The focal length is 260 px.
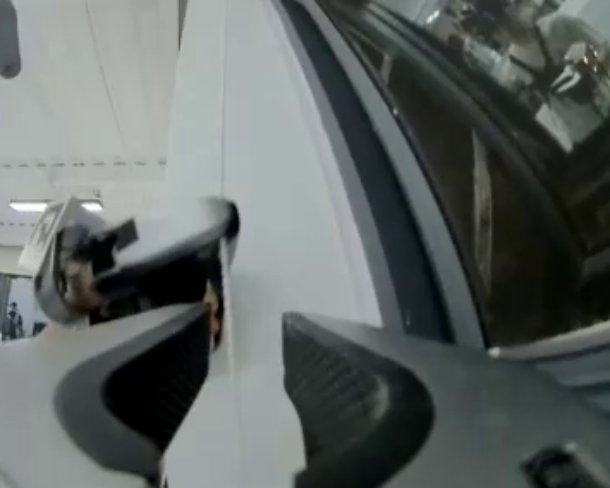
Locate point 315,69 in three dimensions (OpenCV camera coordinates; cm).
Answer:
(2.7, -27.9, 36.3)

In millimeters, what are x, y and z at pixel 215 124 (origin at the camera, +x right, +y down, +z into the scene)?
(-113, -152, 296)

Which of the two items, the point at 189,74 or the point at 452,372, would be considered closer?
the point at 452,372

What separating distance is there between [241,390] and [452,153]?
12.21 inches

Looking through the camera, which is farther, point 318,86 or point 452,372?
point 318,86

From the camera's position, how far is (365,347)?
0.082 meters

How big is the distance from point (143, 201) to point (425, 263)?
3471 millimetres

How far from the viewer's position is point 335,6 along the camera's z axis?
1.159 ft

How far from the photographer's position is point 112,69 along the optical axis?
1.146 meters

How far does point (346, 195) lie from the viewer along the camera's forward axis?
1.086 feet

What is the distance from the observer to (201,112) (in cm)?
29.4

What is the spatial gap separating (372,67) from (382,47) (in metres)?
0.034

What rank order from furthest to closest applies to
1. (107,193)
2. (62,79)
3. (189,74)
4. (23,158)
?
(107,193)
(23,158)
(62,79)
(189,74)

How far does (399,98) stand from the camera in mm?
306

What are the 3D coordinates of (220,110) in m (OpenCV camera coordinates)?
(-0.111, -0.178, 0.306)

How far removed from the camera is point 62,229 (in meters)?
0.131

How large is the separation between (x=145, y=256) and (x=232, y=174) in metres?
0.175

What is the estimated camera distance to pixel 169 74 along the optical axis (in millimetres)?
1185

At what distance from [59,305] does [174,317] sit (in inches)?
4.39

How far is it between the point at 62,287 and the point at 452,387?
196mm

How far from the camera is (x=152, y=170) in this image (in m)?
2.223

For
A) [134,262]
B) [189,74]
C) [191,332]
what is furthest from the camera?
[189,74]
